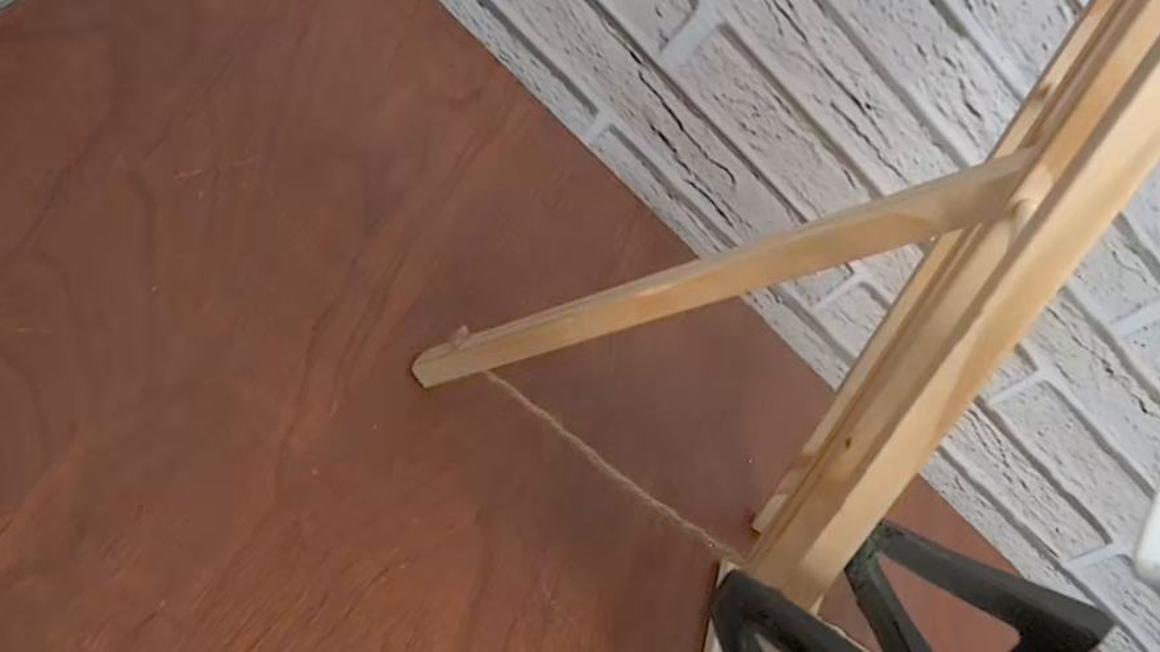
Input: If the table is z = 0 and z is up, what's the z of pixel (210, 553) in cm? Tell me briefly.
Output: It's 0.0 cm up.
